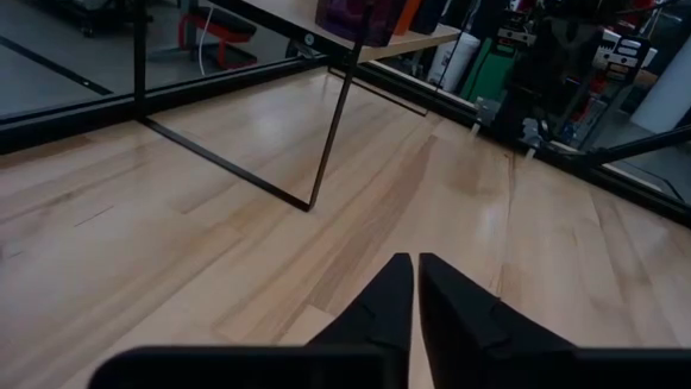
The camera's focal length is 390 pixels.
How far must I translate sideways so my jaws align with the purple tumbler @ (334,19) (millimetres)?

48 left

Which vertical adjustment, up or down in the camera picture, aims the jaws straight at the purple tumbler @ (334,19)?

up

How far ahead along the tool axis is the purple tumbler @ (334,19) from the TCP (millimetres)?

223

